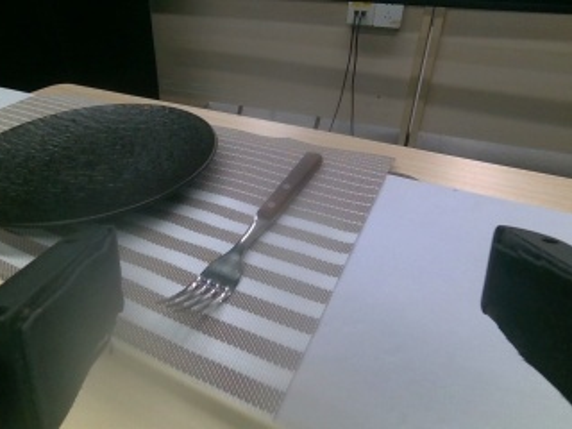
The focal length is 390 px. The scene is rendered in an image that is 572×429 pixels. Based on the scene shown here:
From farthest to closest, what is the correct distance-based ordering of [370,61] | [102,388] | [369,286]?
[370,61] > [369,286] > [102,388]

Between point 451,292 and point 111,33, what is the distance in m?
1.175

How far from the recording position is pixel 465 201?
0.300 metres

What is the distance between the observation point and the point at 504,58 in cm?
120.9

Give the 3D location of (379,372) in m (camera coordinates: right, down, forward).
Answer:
(0.043, 0.074, 0.183)

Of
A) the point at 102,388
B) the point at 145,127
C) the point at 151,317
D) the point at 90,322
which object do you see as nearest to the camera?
the point at 90,322

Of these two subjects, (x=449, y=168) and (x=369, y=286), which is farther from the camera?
(x=449, y=168)

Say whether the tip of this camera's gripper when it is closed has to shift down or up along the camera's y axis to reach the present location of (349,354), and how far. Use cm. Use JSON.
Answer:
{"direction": "down", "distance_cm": 6.2}

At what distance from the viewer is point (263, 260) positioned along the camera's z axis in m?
0.243

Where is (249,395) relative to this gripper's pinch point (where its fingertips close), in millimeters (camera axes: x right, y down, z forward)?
(-19, 74, 58)

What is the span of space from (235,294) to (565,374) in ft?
0.547

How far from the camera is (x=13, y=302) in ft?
0.192

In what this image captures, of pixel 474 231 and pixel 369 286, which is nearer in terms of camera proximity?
pixel 369 286

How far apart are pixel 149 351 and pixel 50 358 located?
0.136 metres

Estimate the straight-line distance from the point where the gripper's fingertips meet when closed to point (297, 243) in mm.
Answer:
143

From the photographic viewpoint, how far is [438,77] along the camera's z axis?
130.7 centimetres

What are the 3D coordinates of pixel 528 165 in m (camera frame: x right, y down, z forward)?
(0.809, -0.165, 1.337)

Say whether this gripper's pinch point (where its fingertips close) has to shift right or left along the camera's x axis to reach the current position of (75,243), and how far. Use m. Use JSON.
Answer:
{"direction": "left", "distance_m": 0.046}

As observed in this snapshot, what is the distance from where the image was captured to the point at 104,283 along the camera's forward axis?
0.080 m

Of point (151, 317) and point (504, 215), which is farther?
point (504, 215)

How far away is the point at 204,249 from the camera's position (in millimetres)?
250

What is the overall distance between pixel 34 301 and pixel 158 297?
0.162 metres

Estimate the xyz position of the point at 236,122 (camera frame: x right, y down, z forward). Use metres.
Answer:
(-0.060, -0.111, 0.468)

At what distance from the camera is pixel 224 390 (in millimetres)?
173

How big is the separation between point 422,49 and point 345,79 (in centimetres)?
26.0

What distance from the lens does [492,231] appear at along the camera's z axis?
27.1 cm
